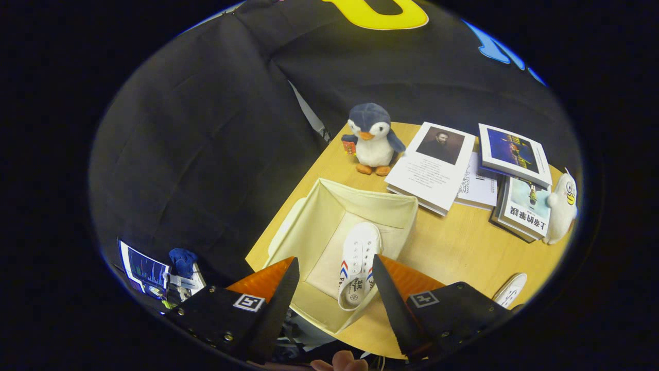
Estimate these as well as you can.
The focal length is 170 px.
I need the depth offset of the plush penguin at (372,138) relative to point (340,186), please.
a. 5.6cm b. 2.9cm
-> a
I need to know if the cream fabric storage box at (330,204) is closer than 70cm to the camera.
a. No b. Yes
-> b
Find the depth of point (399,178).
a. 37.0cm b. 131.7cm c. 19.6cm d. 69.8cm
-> a
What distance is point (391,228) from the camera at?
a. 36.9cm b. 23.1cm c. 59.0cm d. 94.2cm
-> a
